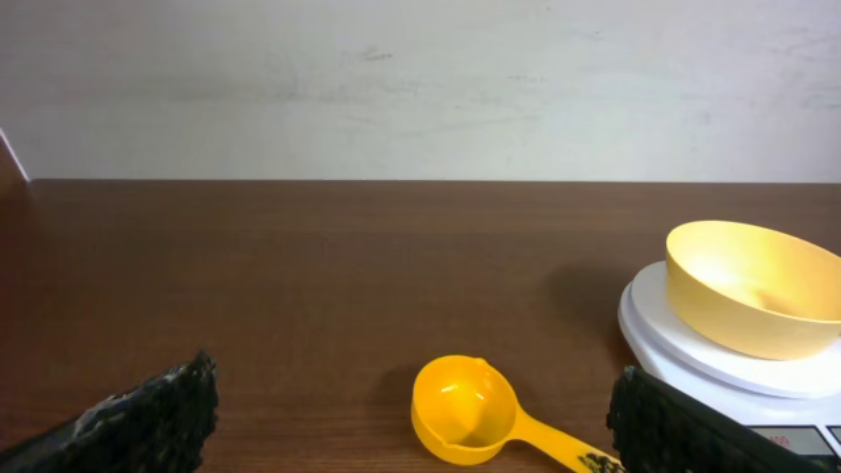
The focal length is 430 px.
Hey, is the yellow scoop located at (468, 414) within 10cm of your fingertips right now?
no

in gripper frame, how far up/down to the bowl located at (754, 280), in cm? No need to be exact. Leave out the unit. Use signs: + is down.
11

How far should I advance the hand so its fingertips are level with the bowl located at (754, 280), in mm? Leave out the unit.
216

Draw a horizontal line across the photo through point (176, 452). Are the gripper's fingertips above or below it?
above

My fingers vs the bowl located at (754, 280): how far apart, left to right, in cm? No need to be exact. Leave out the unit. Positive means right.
27

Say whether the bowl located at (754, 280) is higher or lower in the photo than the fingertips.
higher

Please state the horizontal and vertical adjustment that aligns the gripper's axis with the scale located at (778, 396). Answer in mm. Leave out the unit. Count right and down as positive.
226, 135

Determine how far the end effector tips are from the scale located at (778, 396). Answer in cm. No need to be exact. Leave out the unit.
29

